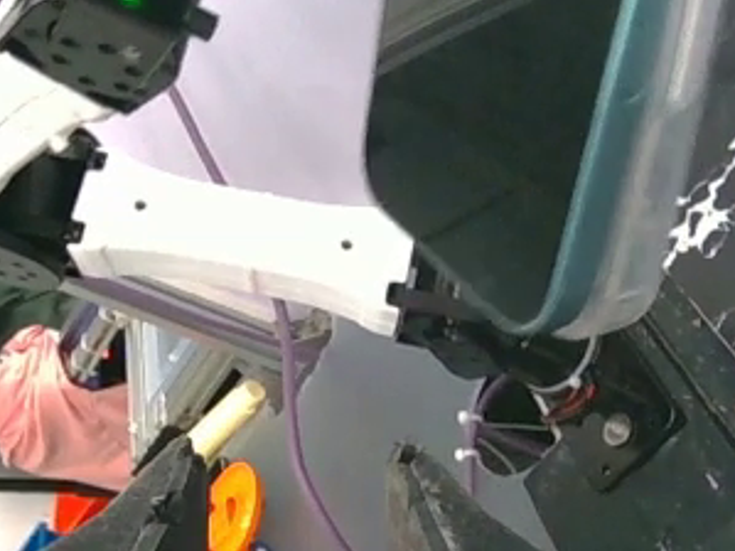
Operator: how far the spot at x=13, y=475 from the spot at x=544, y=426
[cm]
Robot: about 138.1 cm
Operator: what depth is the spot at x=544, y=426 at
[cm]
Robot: about 62.8 cm
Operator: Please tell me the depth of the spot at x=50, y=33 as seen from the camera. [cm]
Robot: about 33.8 cm
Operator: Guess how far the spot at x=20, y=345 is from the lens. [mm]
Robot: about 1455 mm
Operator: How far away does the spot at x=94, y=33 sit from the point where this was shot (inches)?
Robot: about 13.1 in
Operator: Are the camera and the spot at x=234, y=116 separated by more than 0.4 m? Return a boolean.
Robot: true
